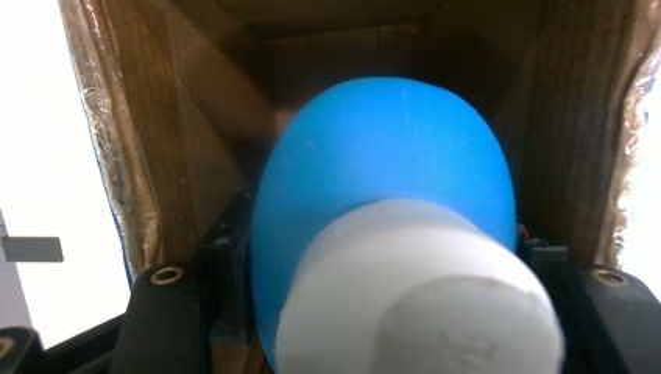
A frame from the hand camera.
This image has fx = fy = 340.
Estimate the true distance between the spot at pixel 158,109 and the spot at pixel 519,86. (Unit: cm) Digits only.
8.7
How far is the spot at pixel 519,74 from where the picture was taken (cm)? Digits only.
8.5
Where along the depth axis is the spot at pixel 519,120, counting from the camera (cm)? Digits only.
8.4
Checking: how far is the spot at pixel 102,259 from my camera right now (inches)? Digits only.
10.5
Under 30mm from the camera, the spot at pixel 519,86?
no
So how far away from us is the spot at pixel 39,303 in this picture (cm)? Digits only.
27.7
